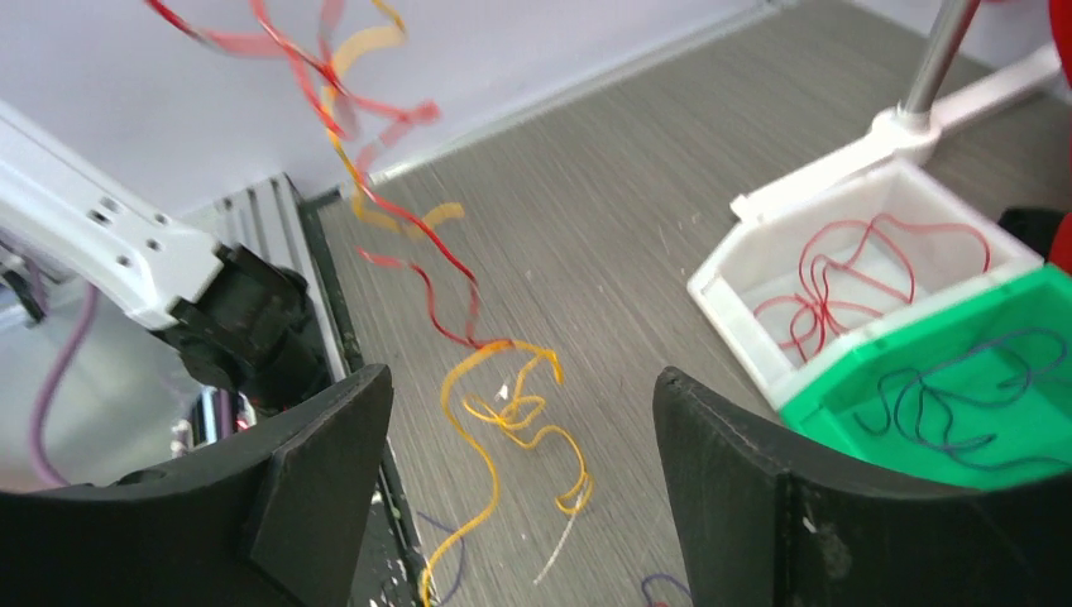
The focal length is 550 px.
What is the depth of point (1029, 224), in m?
0.417
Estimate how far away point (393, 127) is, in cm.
68.4
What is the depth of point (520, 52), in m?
0.691
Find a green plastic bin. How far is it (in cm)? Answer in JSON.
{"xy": [984, 404], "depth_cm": 36.6}
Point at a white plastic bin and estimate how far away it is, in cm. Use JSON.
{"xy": [746, 275], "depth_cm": 43.6}
